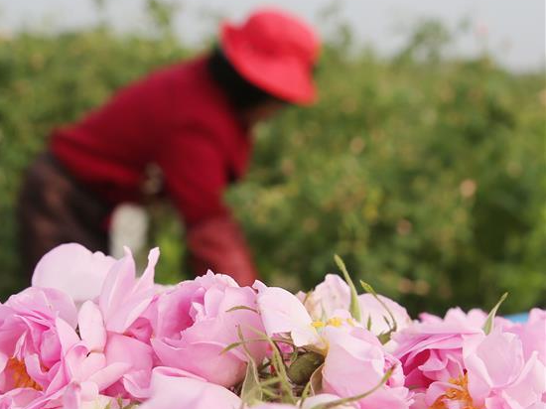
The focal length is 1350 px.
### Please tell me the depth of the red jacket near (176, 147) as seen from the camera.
It's 336.2 centimeters away.

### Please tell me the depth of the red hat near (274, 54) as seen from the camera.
It's 351.4 centimeters away.

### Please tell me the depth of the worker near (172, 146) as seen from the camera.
It's 337.7 centimeters away.

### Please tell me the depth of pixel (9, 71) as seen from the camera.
It's 462.9 centimeters away.

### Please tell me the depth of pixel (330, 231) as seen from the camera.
It's 363.6 centimeters away.

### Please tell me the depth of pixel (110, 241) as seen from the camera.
It's 369.9 centimeters away.

